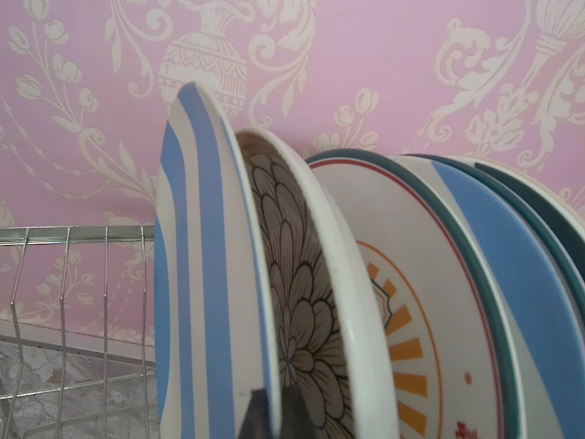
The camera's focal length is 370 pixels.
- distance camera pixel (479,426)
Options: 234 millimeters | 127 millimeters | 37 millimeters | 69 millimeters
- 127 millimeters
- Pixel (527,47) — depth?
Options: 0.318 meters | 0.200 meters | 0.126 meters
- 0.318 meters
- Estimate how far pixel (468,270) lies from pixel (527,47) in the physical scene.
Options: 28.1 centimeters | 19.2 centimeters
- 28.1 centimeters
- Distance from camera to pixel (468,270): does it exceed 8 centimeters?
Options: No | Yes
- Yes
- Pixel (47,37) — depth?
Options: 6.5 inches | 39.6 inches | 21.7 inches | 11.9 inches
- 11.9 inches
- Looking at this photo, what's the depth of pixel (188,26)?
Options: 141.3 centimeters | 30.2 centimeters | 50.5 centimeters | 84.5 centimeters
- 30.2 centimeters
